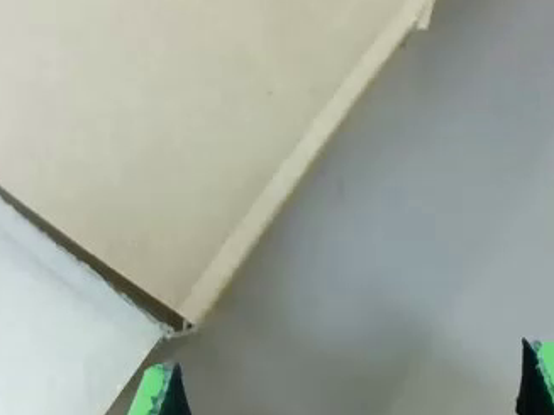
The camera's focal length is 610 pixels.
Query: Do you think the surface at 207,151 or the surface at 537,243 is closer to the camera?
Result: The surface at 207,151
Query: depth of the box wall at 193,44
Give it in cm.
Result: Around 14.4 cm
Query: The surface at 444,27 closer than the surface at 260,175?
Result: Nope
Query: please estimate depth for the surface at 456,261
Give it in cm.
Result: Around 25.4 cm
Query: I need to know: is the surface at 453,297 nearer the camera than the surface at 226,149 is?
Result: Nope
